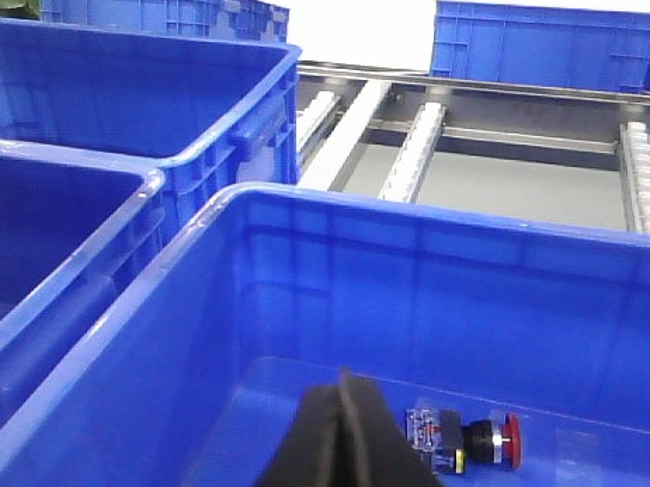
What is the depth value of pixel (388, 237)? No need to be exact.
Answer: 48 centimetres.
What's the distance from my viewpoint to pixel (320, 127)? No need to be exact.
Answer: 107 centimetres.
Which sits further from the lens, pixel (121, 0) or pixel (211, 400)?
Answer: Pixel (121, 0).
How much distance lies between pixel (211, 400) and pixel (121, 0), point to point? No need to be exact.
Answer: 136 centimetres.
